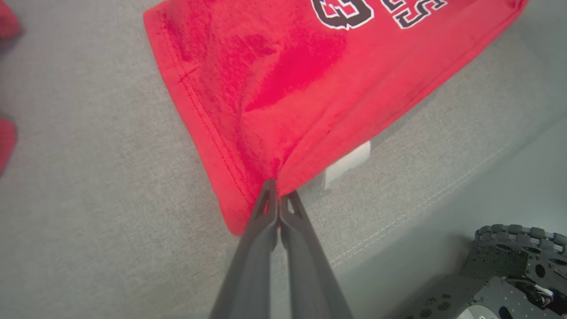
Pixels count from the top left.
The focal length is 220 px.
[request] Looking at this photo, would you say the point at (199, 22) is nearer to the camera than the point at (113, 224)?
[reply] Nope
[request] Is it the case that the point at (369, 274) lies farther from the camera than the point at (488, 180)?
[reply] Nope
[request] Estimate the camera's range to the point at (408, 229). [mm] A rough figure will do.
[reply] Approximately 186 mm
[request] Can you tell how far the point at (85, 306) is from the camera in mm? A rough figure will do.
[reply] Approximately 130 mm
